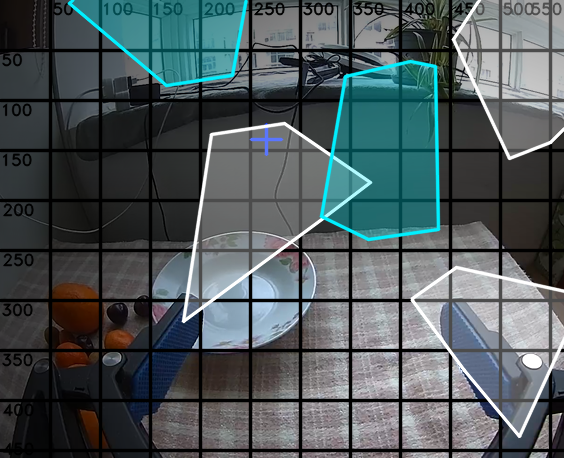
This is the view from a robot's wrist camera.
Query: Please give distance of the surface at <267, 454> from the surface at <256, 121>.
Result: 449 millimeters
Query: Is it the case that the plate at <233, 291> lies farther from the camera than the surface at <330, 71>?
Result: No
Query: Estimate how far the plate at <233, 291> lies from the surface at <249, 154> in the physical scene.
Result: 252 millimeters
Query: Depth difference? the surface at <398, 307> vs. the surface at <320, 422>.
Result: 93 millimeters
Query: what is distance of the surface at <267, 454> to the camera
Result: 166 millimeters
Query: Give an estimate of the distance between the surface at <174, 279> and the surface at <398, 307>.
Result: 251 millimeters
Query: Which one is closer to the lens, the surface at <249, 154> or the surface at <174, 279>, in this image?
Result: The surface at <174, 279>
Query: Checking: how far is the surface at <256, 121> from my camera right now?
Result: 452 millimeters
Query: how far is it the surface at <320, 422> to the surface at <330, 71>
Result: 568 millimeters
